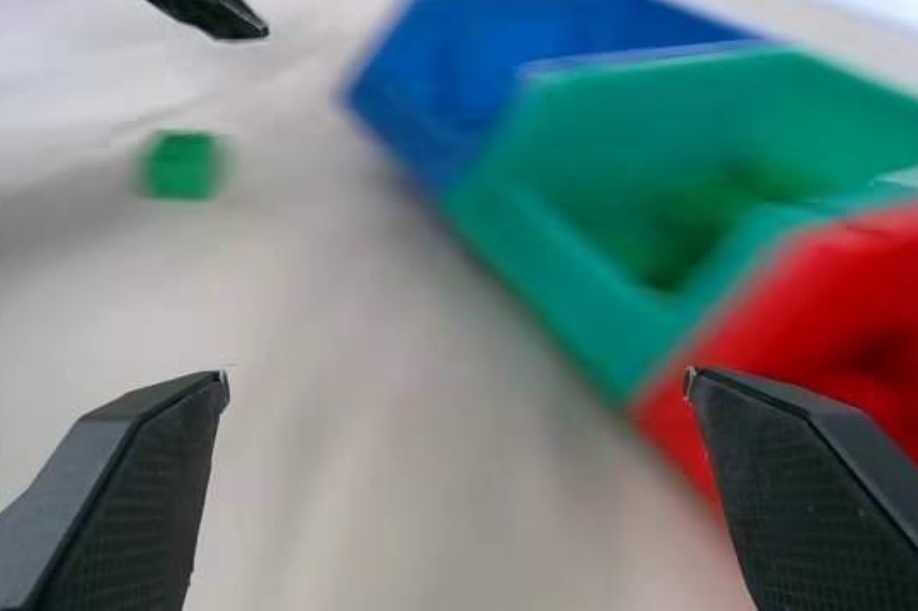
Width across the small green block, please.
Approx. 3.4 cm
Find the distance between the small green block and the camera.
Approx. 30.4 cm
